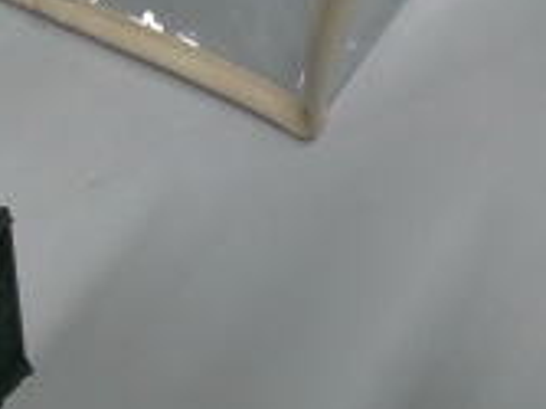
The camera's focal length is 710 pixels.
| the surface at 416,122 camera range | 226 millimetres. |
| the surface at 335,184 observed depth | 216 millimetres. |
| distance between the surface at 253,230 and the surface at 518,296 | 77 millimetres. |
